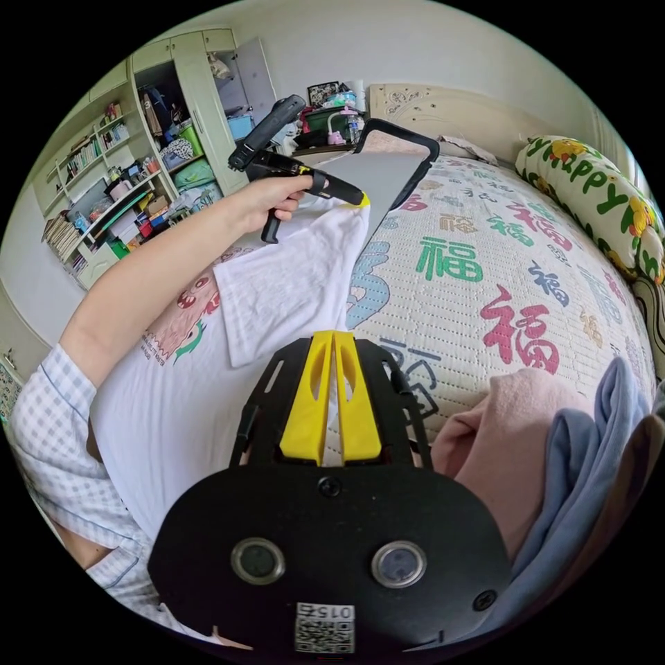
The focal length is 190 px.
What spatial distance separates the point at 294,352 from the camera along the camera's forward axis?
100mm

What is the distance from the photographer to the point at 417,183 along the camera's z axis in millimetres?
476

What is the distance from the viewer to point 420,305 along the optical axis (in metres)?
0.222

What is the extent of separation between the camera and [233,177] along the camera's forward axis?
69.66 inches

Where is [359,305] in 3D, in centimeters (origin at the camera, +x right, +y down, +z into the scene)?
(3.3, -3.9, 23.6)

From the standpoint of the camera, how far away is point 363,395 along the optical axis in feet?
0.254

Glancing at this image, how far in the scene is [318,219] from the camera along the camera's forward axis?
13.36 inches

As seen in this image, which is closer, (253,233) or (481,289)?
(481,289)

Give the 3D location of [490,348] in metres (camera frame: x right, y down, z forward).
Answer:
(0.176, 0.014, 0.174)

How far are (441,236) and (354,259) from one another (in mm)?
186

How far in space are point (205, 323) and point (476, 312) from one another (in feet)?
1.197

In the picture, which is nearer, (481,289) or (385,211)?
(481,289)

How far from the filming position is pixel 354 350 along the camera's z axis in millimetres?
102

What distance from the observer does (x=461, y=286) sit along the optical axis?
227 mm

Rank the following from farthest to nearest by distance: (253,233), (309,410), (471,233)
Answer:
(253,233) > (471,233) > (309,410)

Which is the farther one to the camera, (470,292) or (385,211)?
(385,211)

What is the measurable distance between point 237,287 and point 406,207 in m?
0.401

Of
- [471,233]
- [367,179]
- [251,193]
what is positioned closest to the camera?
[251,193]

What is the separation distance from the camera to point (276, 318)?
0.751ft

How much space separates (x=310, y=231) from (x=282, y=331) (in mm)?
225

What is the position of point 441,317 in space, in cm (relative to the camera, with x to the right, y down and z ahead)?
(12.8, -2.2, 20.8)

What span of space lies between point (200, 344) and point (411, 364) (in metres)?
0.259

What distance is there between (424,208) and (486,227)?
0.485ft
